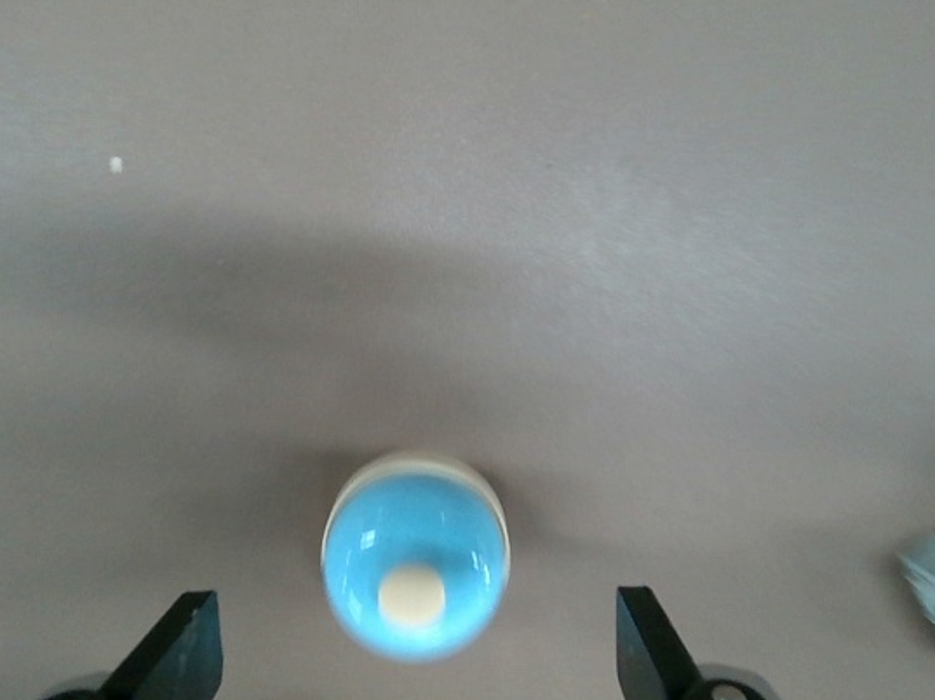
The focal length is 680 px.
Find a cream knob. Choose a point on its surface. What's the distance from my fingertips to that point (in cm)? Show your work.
Where the fingertips would meet: pixel (417, 599), depth ≈ 16.4 cm
Cream knob: pixel (411, 596), depth ≈ 18.8 cm
Ahead = object depth - fingertip depth = 18.8 - 16.4 = 2.4 cm
Right of the fingertips ≈ -0.3 cm
Down from the fingertips ≈ 0.8 cm
Total distance = √(ahead² + right² + down²) = √(2.4² + (-0.3)² + 0.8²) = 2.5 cm
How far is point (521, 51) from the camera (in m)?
0.212
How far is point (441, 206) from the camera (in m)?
0.218
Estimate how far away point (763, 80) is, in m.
0.214
